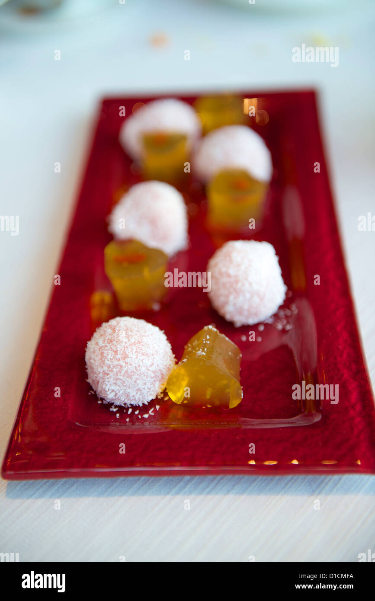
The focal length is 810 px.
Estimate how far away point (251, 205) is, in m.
0.34
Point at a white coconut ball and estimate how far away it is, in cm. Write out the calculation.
Location: (129, 361)
Endpoints: (118, 404), (139, 319)
Apparent size = sqrt((139 - 118)**2 + (404 - 319)**2) = 88 px
True size ~ 3.1 cm
Depth = focal length * true size / apparent size = 810 * 3.1 / 88 = 28.5 cm
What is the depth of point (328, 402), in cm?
27.5
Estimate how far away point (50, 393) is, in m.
0.28
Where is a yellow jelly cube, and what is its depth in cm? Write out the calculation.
Location: (207, 372)
Endpoints: (194, 405), (222, 334)
Apparent size = sqrt((222 - 194)**2 + (405 - 334)**2) = 76 px
True size ~ 2.7 cm
Depth = focal length * true size / apparent size = 810 * 2.7 / 76 = 28.8 cm
